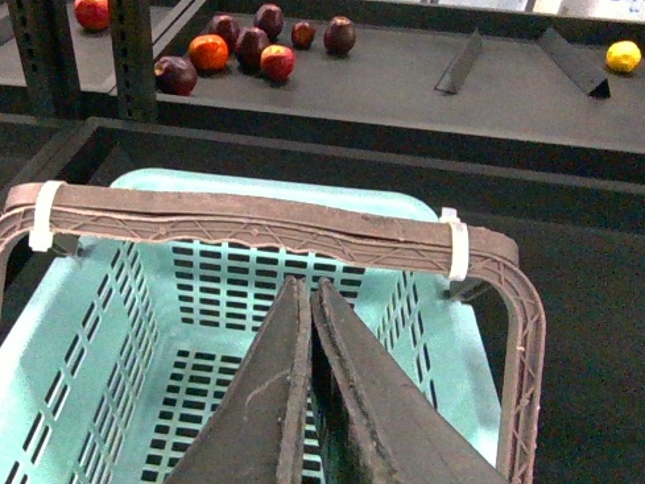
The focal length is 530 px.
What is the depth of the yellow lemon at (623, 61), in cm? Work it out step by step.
Real size ≈ 7.6 cm
Endpoints: (623, 41), (623, 74)
Apparent size = 74 - 41 = 33 px
Distance = focal length × real size / apparent size = 530 × 7.6 / 33 = 122.1 cm
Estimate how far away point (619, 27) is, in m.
1.349
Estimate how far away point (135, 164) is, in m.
0.824
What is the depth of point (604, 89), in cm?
111.4
